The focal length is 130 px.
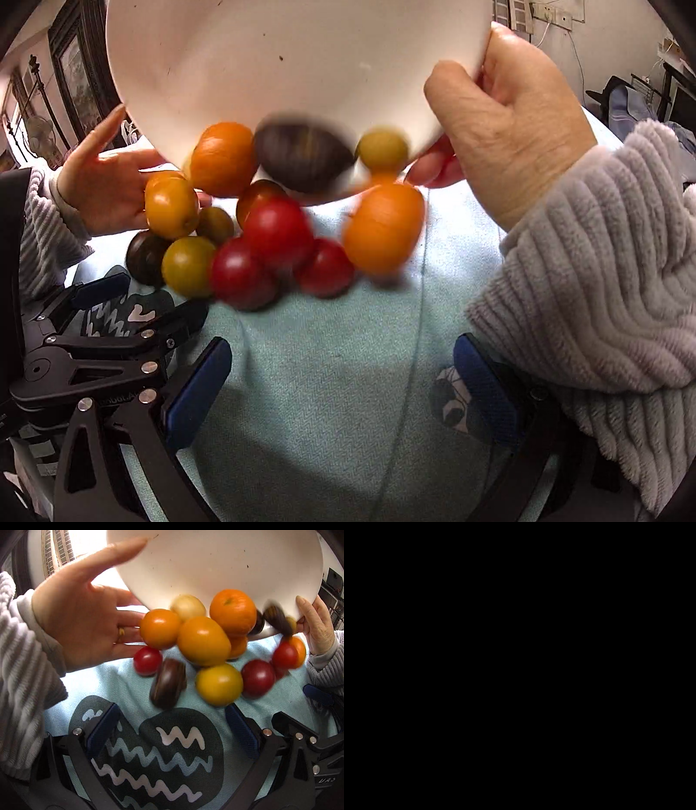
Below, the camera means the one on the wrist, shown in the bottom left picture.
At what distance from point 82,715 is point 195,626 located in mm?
128

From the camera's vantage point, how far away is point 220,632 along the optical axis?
0.298ft

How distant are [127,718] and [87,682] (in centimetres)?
6.2

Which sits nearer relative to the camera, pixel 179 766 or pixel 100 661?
pixel 179 766

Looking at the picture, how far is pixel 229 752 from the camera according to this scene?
0.281ft

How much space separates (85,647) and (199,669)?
109mm

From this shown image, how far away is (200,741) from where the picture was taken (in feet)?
0.31

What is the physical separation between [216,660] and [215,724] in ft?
0.18

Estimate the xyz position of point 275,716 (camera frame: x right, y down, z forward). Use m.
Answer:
(0.093, 0.045, 0.086)

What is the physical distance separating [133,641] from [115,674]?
4.0 cm

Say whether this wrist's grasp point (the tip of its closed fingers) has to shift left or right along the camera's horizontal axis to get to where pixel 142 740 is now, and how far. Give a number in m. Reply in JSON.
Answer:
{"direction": "left", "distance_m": 0.024}

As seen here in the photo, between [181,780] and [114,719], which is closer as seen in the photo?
[181,780]

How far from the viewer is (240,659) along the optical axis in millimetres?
145

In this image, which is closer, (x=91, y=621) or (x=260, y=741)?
(x=260, y=741)

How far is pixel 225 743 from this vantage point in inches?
3.58

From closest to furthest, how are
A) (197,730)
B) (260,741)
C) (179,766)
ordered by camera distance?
(260,741) → (179,766) → (197,730)

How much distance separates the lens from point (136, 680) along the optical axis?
127mm

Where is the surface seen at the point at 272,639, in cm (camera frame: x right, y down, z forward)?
(16.9, -4.6, 17.2)

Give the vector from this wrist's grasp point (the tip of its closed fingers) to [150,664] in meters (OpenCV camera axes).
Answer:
(-0.019, -0.037, -0.014)

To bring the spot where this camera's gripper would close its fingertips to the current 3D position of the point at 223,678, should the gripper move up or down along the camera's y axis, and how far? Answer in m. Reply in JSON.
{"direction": "up", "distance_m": 0.026}

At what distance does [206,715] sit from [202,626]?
0.245 feet

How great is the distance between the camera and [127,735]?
3.75 inches

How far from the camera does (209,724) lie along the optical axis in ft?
0.34

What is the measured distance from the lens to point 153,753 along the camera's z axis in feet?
0.29

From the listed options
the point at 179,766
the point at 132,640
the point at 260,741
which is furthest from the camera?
the point at 132,640

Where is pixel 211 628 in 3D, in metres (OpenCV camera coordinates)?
(0.028, -0.027, 0.088)

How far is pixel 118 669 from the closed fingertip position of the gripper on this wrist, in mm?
66
